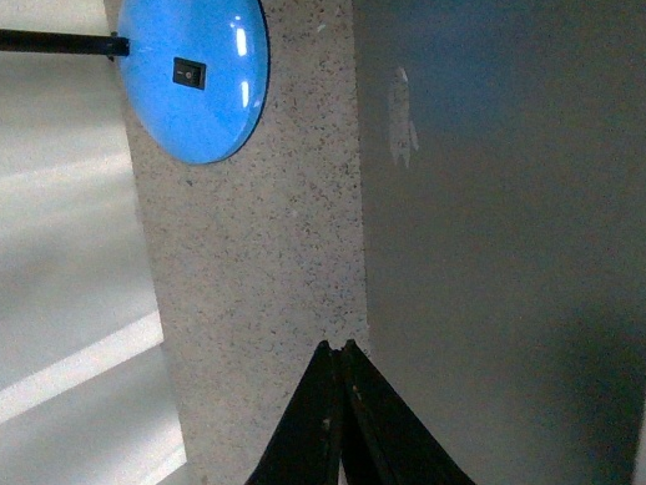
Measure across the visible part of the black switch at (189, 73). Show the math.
Real size ≈ 2.0 cm
Edges: (173, 69), (205, 77)
Size in the image = √((205 - 173)² + (77 - 69)²) = 33 px
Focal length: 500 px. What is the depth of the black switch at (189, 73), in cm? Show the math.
Distance from the camera = focal length · real size / size in the image = 500 · 2.0 / 33 = 30.3 cm
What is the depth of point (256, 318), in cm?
36.8
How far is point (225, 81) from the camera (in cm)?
29.2
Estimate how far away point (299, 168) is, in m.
0.30
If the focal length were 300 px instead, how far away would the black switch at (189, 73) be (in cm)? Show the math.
Distance from the camera = focal length · real size / size in the image = 300 · 2.0 / 33 = 18.2 cm
